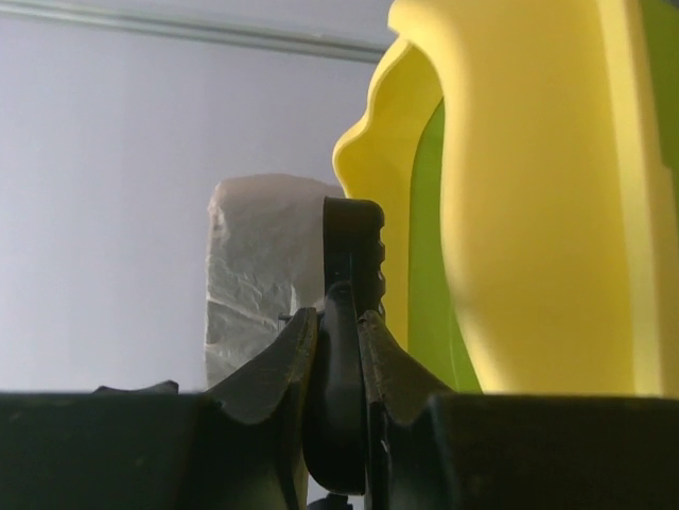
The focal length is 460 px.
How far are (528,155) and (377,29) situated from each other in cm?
75.0

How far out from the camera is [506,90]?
17.6 centimetres

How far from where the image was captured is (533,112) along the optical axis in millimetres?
175

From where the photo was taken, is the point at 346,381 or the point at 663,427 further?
the point at 346,381

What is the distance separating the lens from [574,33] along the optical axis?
0.183 meters

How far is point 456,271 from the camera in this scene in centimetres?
17.0

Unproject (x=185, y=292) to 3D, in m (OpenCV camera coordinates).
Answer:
(-0.291, 0.071, 0.867)

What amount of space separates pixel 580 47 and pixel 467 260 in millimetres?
99

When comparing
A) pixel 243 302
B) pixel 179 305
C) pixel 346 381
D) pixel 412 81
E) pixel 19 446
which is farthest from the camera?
pixel 179 305

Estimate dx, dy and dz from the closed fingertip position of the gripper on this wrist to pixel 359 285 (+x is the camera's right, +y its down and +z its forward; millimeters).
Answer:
(9, -8, 38)

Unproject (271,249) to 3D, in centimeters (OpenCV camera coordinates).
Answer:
(-6.1, -0.5, 41.2)

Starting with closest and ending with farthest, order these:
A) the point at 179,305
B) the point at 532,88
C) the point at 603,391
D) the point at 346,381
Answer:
the point at 346,381 → the point at 603,391 → the point at 532,88 → the point at 179,305

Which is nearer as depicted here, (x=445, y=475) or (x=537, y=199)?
(x=445, y=475)

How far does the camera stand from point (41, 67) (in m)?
0.813

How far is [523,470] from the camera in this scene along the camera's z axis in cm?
3.0

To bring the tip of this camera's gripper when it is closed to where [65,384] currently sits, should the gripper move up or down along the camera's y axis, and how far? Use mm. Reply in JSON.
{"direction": "down", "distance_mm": 217}

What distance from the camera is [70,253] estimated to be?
2.732 ft

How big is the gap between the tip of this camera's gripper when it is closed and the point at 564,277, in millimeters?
84

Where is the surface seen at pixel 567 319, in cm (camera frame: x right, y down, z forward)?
(8.1, 2.3, 16.1)

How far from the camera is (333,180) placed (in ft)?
2.947

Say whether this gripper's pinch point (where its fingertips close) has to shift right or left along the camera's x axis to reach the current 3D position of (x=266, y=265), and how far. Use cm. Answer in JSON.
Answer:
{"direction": "left", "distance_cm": 6.3}

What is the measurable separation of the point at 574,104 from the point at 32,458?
0.196m

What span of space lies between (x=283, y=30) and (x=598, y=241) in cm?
81.6

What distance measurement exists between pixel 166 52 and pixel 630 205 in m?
0.877

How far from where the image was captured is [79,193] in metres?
0.831

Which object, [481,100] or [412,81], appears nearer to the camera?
[481,100]

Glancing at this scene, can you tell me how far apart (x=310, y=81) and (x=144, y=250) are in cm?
44.7
